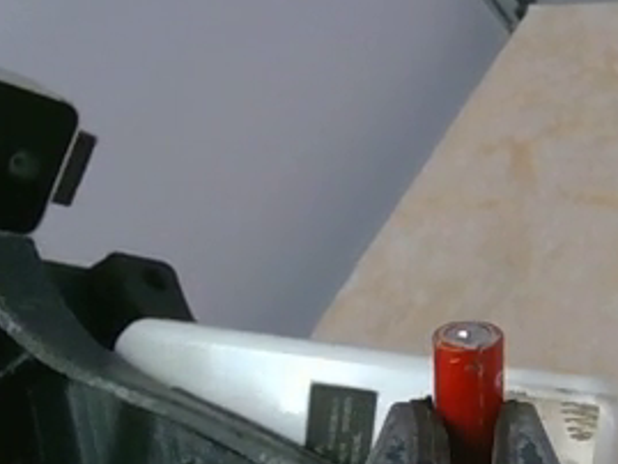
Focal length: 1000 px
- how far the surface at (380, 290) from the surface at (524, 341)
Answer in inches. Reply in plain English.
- As the crow flies, the surface at (380, 290) to the surface at (524, 341) is 6.1 inches.
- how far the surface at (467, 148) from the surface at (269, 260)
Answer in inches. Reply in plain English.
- As the crow flies, the surface at (467, 148) to the surface at (269, 260) is 7.0 inches.
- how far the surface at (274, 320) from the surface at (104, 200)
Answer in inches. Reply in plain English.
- As the crow flies, the surface at (274, 320) to the surface at (104, 200) is 6.6 inches.
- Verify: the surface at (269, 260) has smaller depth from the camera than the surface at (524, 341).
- no
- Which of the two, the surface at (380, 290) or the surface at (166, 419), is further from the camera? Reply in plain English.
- Of the surface at (380, 290) and the surface at (166, 419), the more distant from the viewpoint is the surface at (380, 290).
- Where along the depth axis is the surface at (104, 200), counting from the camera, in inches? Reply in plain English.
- The photo places the surface at (104, 200) at a depth of 28.5 inches.
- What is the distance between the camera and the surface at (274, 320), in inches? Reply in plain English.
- Looking through the camera, the surface at (274, 320) is about 31.8 inches away.
